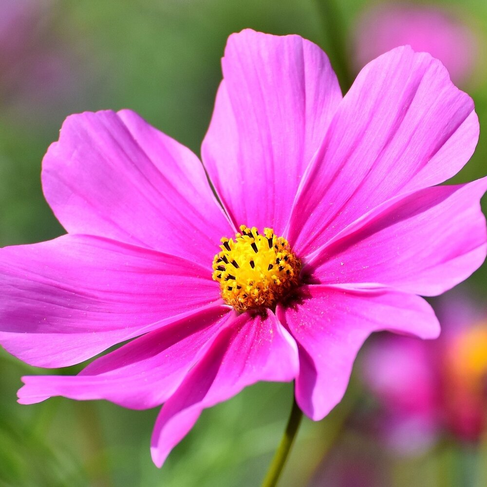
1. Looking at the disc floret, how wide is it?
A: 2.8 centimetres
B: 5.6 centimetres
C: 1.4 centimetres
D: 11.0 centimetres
C
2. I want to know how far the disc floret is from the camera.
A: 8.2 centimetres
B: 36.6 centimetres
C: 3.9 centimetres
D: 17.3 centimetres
D
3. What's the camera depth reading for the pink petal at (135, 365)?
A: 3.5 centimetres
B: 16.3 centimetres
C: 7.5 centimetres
B
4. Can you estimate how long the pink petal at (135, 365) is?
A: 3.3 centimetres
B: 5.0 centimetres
A
